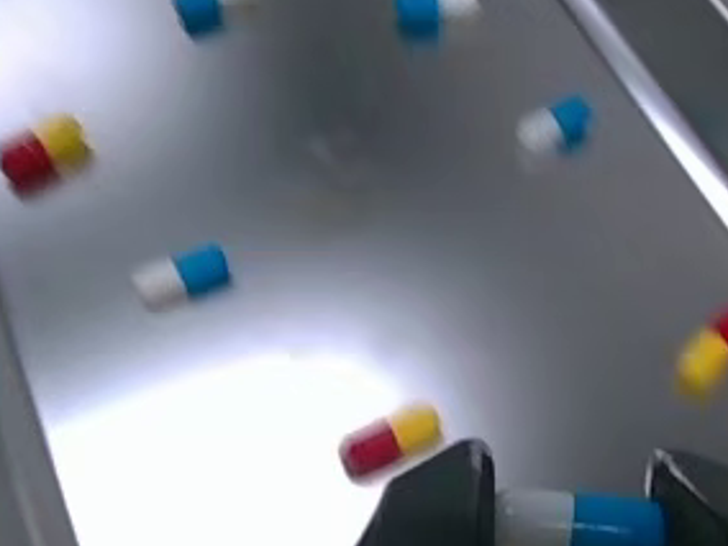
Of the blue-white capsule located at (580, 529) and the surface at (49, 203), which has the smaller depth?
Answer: The blue-white capsule located at (580, 529)
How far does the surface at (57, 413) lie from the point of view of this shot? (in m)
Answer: ~0.213 m
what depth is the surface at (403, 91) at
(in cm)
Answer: ~26.0 cm
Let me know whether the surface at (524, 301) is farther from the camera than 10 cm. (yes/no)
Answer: Yes
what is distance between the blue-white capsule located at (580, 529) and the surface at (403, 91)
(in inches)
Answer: ~7.3 in
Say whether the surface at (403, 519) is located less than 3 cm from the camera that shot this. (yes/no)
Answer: No
